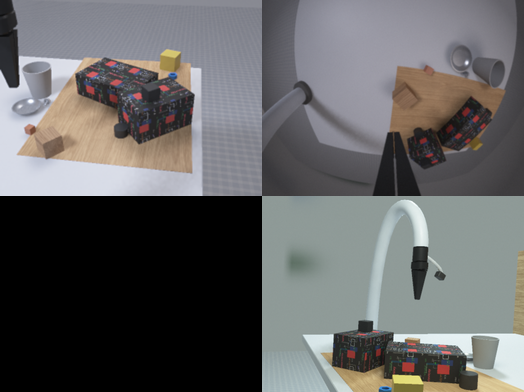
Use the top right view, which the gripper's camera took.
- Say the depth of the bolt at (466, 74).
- 256 millimeters
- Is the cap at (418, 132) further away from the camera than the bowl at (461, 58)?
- yes
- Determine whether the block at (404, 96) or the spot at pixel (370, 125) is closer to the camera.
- the block at (404, 96)
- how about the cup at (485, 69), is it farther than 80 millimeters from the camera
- yes
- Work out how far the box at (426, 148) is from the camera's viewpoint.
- 308 millimeters
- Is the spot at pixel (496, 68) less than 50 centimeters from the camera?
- yes
